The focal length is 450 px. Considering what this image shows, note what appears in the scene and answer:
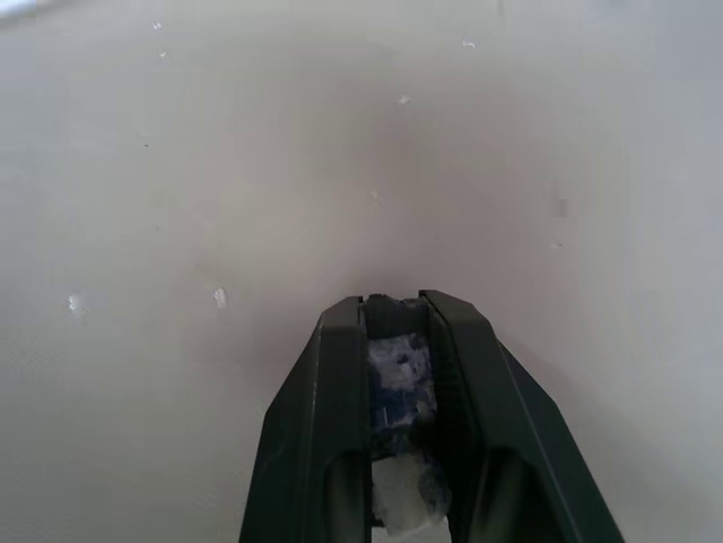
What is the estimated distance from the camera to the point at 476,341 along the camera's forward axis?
0.237 feet

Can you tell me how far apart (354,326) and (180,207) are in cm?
7.0

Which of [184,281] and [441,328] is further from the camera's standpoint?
[184,281]

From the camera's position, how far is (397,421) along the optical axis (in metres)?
0.071

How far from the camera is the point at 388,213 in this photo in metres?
0.117

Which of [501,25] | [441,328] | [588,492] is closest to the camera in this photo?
[588,492]

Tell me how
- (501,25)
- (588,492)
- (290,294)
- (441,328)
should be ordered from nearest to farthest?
(588,492) → (441,328) → (290,294) → (501,25)

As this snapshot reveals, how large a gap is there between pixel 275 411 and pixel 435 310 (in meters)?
0.034

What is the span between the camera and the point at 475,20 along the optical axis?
0.146m

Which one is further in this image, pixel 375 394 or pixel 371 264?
pixel 371 264

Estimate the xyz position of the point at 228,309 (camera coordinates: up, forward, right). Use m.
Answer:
(-0.010, 0.108, -0.031)

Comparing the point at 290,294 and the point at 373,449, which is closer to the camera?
the point at 373,449

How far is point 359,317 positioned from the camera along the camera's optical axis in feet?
0.274

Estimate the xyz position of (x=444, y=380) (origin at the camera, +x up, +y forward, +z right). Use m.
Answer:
(-0.018, 0.071, 0.014)

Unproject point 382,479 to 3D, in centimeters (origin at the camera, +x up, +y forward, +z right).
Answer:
(-3.4, 7.1, 0.4)

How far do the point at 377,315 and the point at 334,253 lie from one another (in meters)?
0.031

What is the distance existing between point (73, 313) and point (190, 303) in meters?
0.030

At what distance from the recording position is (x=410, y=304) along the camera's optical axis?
88 mm

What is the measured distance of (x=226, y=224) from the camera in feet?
0.388

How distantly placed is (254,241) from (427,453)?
6.9 centimetres

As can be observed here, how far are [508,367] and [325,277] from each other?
0.178ft

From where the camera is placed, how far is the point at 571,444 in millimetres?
61

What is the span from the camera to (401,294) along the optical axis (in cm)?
10.8
